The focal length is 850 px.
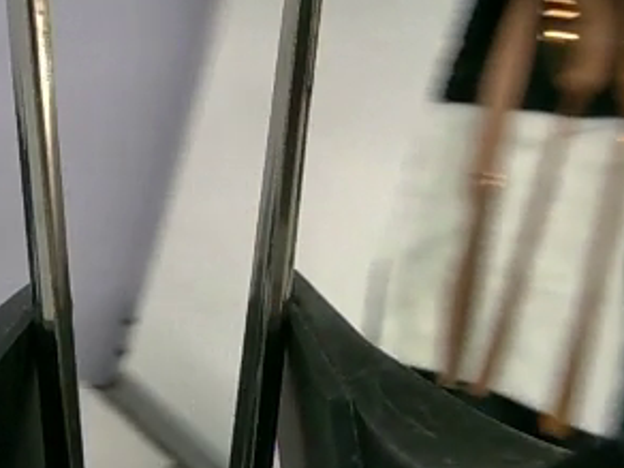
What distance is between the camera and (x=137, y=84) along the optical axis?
75.3cm

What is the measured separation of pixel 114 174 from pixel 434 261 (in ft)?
1.285

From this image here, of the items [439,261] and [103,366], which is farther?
[103,366]

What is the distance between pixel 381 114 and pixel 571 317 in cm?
18.7

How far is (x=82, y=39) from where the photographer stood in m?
0.713

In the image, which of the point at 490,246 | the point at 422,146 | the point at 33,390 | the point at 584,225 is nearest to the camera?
the point at 33,390

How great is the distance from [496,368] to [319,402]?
1.162 ft

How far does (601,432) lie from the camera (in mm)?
385

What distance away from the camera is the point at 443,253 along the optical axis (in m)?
0.463

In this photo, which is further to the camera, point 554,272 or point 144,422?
point 144,422

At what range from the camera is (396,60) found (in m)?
0.534

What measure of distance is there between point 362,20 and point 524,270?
223 millimetres

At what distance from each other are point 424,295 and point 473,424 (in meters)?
0.384

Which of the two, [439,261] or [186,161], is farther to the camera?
[186,161]

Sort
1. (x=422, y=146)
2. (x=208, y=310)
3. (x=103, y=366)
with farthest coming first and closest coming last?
(x=103, y=366) → (x=208, y=310) → (x=422, y=146)

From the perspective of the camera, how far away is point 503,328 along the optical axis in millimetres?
433

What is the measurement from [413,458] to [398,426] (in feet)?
0.038

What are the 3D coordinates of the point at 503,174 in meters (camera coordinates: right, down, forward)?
(0.096, -0.031, 0.446)

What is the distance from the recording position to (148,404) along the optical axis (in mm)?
691

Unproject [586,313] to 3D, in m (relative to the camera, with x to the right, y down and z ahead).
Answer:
(0.121, 0.035, 0.400)

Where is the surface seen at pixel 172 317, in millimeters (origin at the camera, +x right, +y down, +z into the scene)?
(-115, 68, 687)

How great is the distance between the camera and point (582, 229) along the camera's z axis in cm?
40.7

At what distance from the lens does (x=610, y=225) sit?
0.397m
